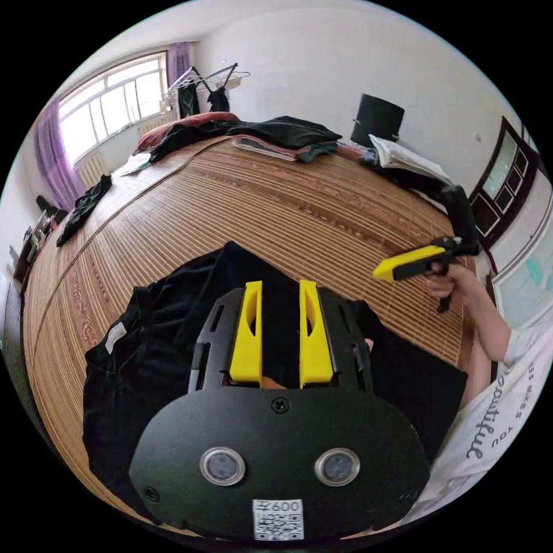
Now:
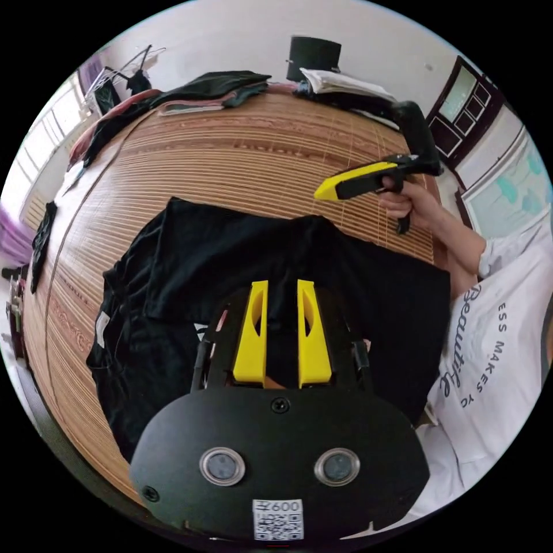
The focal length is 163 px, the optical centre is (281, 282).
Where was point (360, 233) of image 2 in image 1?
[399, 331]
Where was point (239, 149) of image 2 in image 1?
[304, 213]
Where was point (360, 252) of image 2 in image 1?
[396, 353]
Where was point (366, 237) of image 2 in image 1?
[404, 336]
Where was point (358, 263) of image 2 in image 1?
[391, 364]
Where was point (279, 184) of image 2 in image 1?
[334, 263]
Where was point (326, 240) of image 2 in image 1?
[368, 336]
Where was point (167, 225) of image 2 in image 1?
[218, 269]
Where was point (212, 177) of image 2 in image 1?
[272, 234]
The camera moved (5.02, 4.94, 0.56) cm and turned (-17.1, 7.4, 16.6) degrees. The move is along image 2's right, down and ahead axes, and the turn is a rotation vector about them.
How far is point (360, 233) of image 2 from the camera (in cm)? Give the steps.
Match in image 1: (399, 331)
Lens distortion: too large to triangulate
Estimated depth: about 32.0 cm
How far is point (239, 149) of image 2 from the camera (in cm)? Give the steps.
Match in image 1: (304, 213)
Lens distortion: too large to triangulate
Estimated depth: about 35.6 cm
